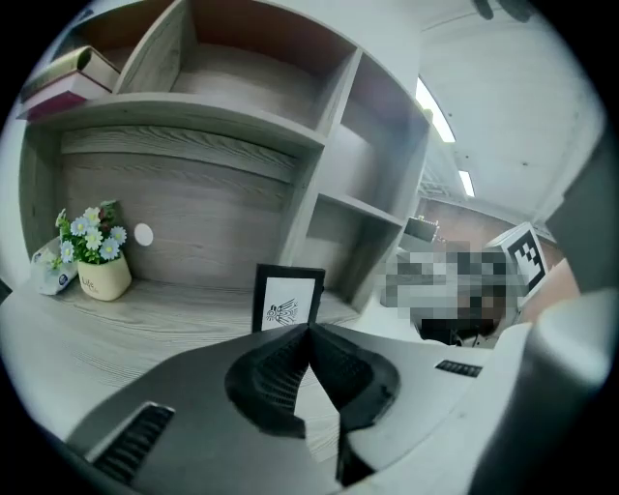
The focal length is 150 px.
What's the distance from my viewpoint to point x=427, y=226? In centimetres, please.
196.3 centimetres
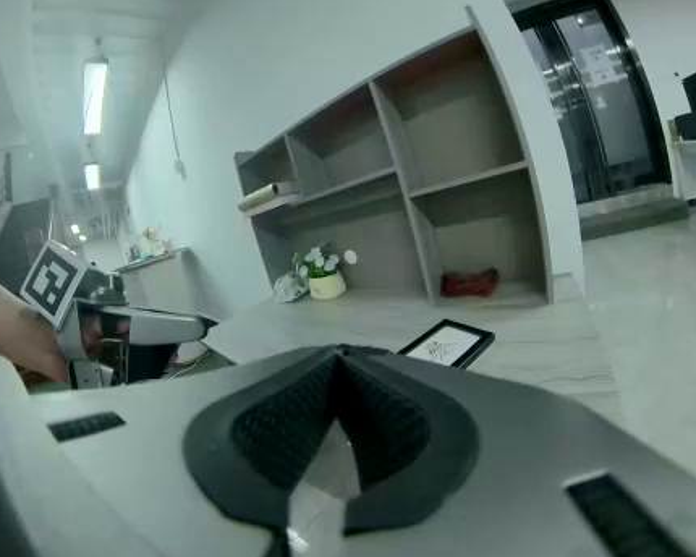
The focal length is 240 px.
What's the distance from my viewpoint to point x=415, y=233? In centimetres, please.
52.8 centimetres
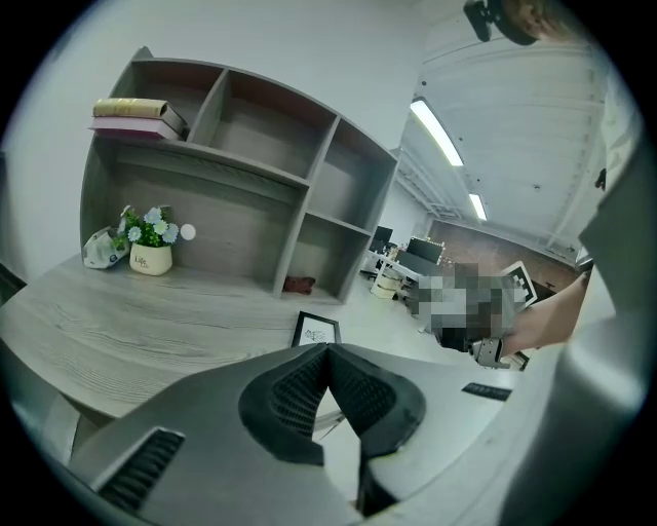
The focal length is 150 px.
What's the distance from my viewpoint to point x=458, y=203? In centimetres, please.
341.0 centimetres
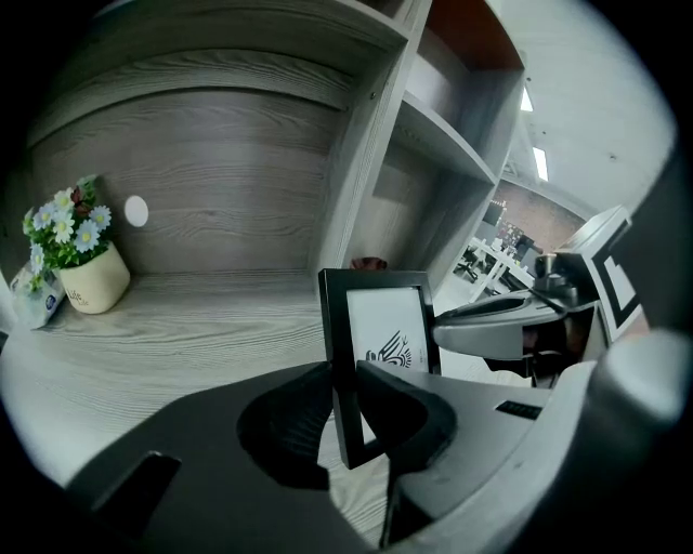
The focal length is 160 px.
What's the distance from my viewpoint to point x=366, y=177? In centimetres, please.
13.5 centimetres
